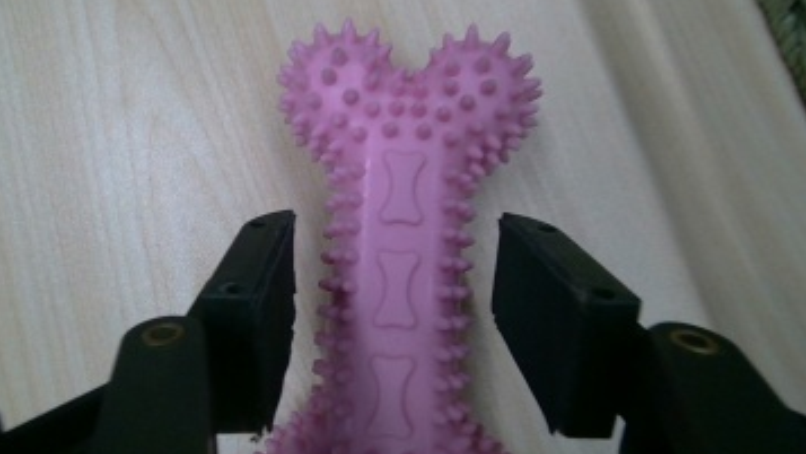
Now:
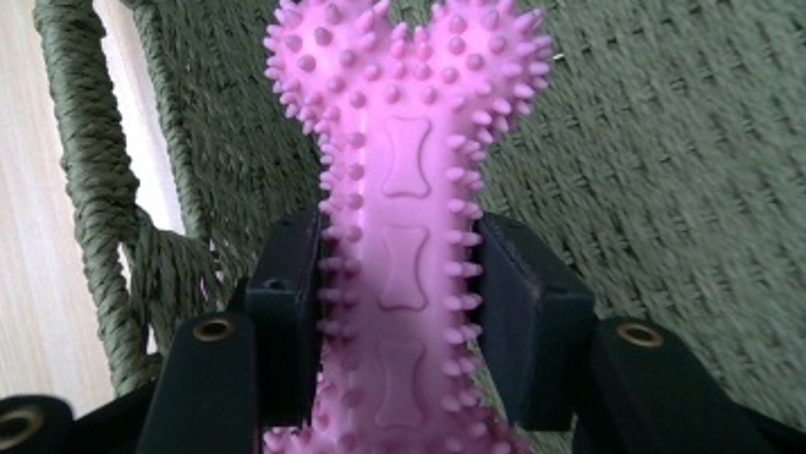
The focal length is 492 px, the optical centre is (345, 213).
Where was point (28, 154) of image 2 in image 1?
out of view
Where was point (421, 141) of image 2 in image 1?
moved
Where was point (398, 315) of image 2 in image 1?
moved
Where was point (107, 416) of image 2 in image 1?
on the gripper
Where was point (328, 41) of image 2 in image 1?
moved
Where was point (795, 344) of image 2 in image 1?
out of view
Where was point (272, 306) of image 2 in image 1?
on the gripper
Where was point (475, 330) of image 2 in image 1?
on the gripper
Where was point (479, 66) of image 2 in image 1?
moved
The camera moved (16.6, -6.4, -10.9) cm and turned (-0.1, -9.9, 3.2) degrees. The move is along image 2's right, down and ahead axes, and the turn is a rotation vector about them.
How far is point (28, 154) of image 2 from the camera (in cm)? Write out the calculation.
Same point in image 1: out of view, so can't triangulate
Depth ≈ 25.2 cm
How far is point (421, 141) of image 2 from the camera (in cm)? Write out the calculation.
Same point in image 1: it moved, so can't triangulate
Depth ≈ 7.9 cm
